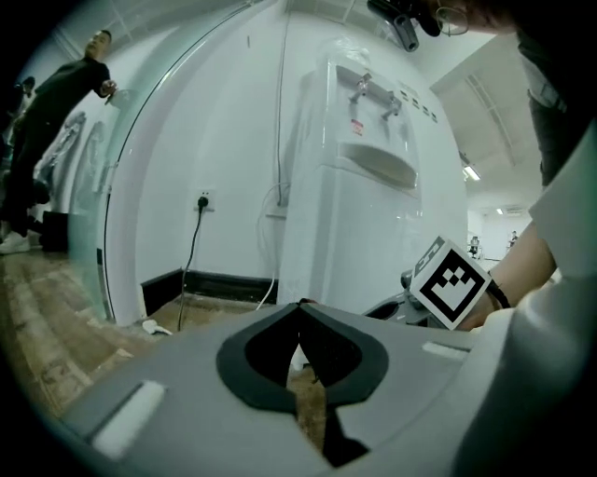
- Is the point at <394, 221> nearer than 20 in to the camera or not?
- Yes
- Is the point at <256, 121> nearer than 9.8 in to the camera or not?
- No
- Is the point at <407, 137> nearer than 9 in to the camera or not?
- No
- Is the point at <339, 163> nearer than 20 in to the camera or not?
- Yes
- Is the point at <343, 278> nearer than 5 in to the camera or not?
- No
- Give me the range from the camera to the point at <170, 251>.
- 44.5 cm, roughly.
